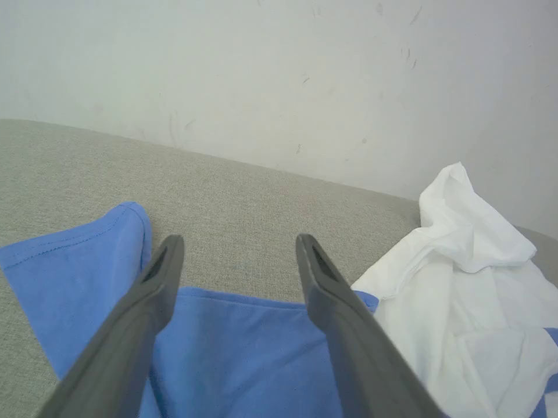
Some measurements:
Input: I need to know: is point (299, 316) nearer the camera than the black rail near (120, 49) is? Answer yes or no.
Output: not in this picture
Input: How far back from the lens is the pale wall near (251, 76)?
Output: 52 centimetres
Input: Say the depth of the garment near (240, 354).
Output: 15 centimetres
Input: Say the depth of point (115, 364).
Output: 6 centimetres
